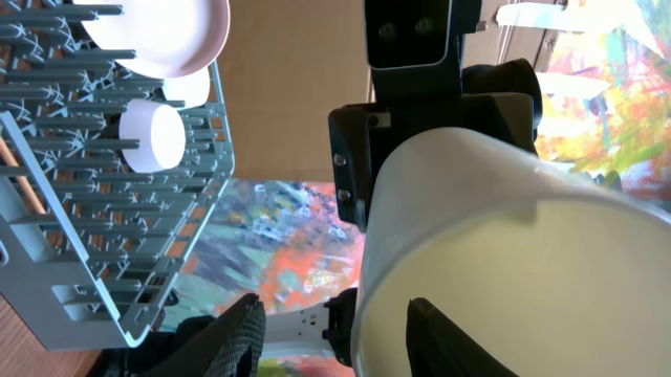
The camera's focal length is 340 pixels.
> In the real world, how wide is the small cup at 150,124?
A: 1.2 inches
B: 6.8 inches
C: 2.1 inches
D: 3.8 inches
D
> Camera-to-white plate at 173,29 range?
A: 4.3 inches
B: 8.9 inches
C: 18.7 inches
C
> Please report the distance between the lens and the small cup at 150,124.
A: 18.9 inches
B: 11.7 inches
A
